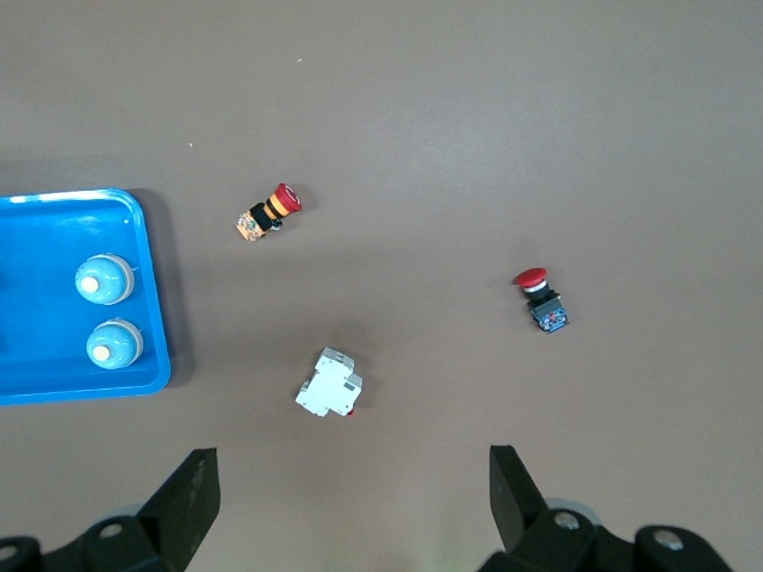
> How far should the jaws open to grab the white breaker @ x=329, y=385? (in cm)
roughly 6.4 cm
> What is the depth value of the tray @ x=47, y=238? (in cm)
58.8 cm.
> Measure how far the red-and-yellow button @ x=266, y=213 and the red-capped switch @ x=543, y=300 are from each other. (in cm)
Best guess: 35.6 cm.
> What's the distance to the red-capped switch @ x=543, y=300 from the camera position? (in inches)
22.6 in, roughly.
